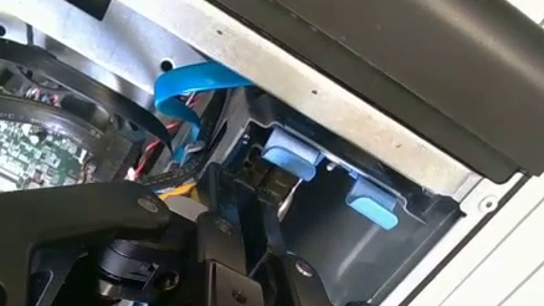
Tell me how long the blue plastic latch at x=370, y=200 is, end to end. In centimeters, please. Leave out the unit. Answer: 1.5
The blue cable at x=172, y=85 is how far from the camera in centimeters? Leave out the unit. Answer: 14.1
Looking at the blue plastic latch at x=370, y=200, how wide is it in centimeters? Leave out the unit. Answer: 1.1
